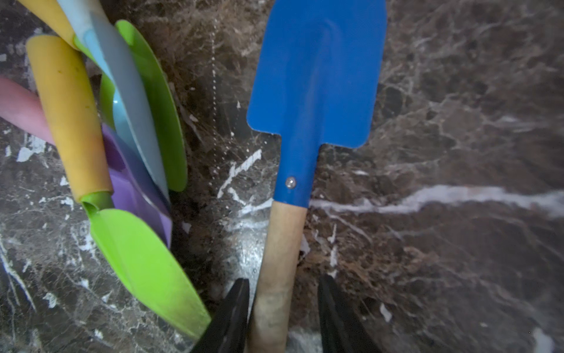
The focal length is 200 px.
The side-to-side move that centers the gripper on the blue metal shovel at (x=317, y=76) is 18 mm right.
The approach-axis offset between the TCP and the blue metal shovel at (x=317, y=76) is 44 mm.
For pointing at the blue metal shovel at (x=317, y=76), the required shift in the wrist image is up.
